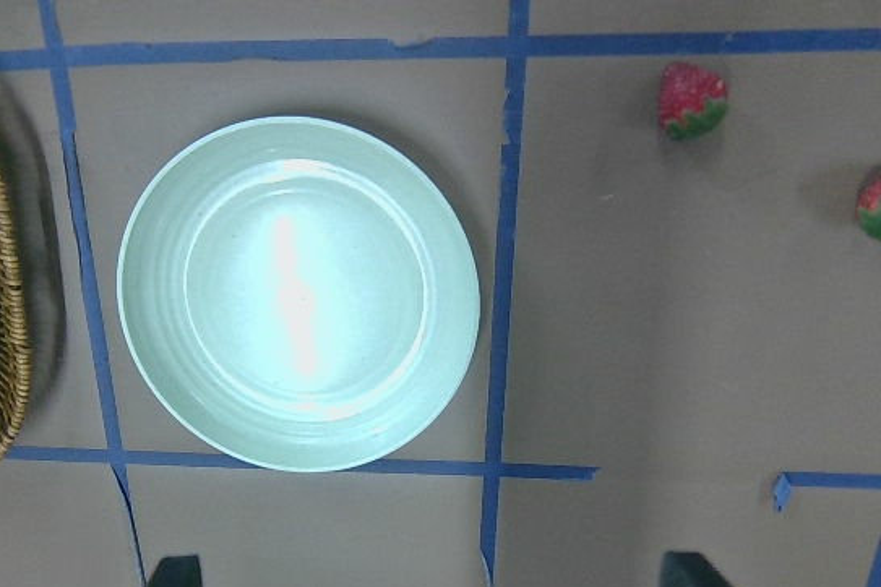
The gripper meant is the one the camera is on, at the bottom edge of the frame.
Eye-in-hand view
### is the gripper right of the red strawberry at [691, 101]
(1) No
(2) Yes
(1) No

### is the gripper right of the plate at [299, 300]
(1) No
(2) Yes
(2) Yes

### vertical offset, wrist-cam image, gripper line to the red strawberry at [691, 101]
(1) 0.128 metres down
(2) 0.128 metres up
(2) 0.128 metres up

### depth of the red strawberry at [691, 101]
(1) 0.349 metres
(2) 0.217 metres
(1) 0.349 metres

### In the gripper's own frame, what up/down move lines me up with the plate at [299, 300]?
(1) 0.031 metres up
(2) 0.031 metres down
(1) 0.031 metres up

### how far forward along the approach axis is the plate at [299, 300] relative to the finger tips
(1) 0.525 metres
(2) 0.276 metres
(2) 0.276 metres

